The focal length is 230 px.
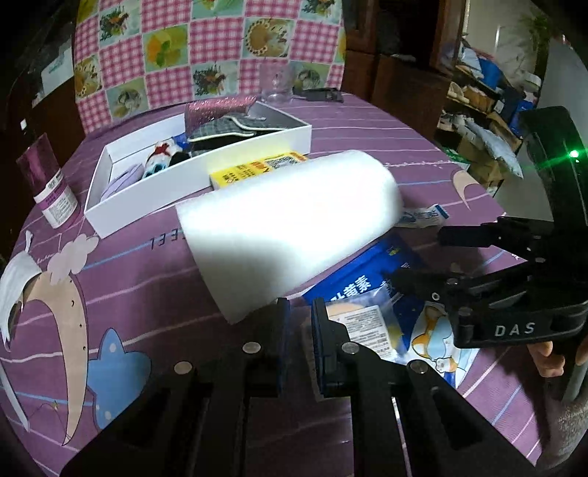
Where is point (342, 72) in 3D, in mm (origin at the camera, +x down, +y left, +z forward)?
(-503, -126, 502)

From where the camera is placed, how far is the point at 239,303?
0.347ft

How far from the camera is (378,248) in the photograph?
0.172 meters

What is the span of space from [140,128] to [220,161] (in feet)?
1.252

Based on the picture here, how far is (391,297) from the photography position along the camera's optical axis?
5.67 inches

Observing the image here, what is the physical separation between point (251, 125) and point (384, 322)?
23.4 cm

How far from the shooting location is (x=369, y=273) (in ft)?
0.513

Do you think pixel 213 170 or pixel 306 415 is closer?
pixel 306 415

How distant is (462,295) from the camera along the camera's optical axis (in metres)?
0.089

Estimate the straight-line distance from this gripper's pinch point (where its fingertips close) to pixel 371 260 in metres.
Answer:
0.069

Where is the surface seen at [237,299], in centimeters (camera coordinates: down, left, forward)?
(2.6, 3.0, 10.5)

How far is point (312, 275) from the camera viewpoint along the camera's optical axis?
0.440ft

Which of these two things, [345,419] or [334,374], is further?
[345,419]

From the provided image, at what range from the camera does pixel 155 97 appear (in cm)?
40.2

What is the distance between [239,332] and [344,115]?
438 millimetres

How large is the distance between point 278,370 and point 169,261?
0.446ft

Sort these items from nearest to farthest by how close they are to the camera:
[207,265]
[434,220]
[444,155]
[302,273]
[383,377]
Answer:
[383,377]
[207,265]
[302,273]
[434,220]
[444,155]

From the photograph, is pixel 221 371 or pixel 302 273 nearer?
pixel 221 371

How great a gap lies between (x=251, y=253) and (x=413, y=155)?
1.051 ft

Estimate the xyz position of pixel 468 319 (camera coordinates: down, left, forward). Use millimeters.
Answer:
(33, -76, 76)

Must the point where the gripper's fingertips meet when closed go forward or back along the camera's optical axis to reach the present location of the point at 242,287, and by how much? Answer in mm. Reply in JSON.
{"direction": "back", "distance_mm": 26}

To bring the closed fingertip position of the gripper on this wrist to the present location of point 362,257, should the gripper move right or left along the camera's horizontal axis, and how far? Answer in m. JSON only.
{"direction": "right", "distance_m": 0.048}

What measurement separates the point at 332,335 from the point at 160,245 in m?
0.161

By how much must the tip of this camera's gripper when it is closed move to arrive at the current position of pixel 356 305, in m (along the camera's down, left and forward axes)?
(0.003, -0.037, 0.005)

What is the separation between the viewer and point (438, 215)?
21.1 cm

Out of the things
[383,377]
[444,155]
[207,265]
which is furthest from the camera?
[444,155]

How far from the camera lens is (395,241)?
0.178 metres
